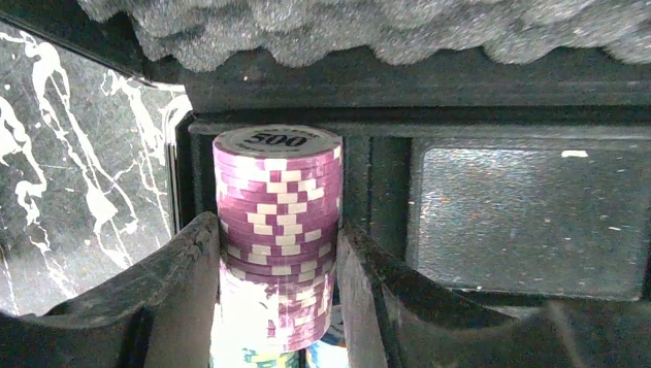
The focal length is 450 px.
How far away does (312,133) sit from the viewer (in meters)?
0.14

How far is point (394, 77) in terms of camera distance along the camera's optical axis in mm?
154

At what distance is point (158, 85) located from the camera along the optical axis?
15.8 centimetres

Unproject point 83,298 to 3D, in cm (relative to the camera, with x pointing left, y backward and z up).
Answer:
(4.3, -7.6, -2.1)

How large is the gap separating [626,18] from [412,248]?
113 mm

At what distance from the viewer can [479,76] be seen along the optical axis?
0.15 m

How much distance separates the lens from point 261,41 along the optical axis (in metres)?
0.14

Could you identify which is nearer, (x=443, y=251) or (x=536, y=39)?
(x=536, y=39)

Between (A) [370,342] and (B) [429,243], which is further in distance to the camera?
(B) [429,243]

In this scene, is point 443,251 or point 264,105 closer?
point 264,105

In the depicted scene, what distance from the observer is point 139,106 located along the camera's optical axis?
8.12 inches

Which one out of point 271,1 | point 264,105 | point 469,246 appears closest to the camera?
point 271,1

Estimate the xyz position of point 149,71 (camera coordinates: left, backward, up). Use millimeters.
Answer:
(61, -149, 39)

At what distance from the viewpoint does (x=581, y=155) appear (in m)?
0.19

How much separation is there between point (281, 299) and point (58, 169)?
6.09 inches

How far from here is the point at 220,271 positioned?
0.14 metres

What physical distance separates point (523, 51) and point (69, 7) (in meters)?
0.13

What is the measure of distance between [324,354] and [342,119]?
92 millimetres

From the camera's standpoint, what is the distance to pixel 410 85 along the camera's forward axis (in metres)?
0.15

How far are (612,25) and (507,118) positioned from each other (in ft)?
0.13

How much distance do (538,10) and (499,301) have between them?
12.9 cm

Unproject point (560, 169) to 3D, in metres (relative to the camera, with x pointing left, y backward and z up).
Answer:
(-0.095, -0.189, 0.006)

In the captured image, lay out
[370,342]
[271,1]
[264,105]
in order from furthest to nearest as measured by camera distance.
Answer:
[264,105] > [271,1] > [370,342]
